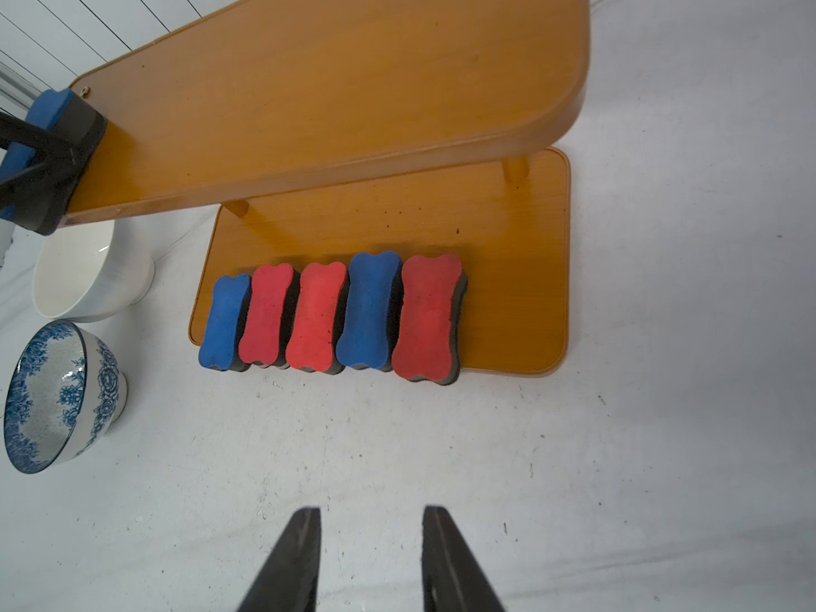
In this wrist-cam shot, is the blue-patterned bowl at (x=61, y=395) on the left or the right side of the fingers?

left

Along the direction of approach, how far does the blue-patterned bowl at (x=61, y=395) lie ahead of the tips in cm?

23.1 cm

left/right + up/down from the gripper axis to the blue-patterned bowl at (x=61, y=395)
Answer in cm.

30.4 cm left, 14.3 cm down

